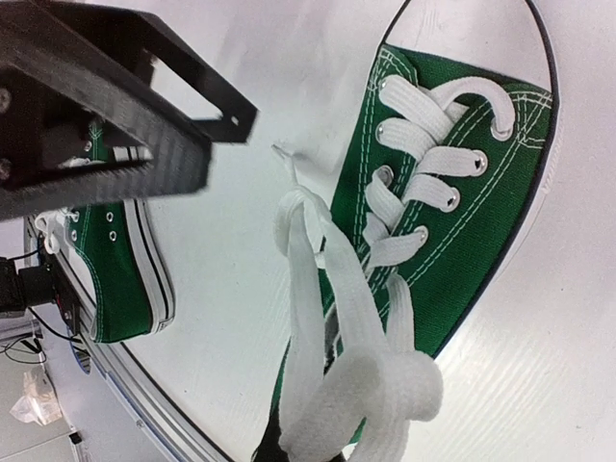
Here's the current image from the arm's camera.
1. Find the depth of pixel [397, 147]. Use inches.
4.4 inches
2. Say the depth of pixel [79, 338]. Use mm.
415 millimetres
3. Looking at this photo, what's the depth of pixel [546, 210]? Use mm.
125 millimetres
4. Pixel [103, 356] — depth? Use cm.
36.7 centimetres
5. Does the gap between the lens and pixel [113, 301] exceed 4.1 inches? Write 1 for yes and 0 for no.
1
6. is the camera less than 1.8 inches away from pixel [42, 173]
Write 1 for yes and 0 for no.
0
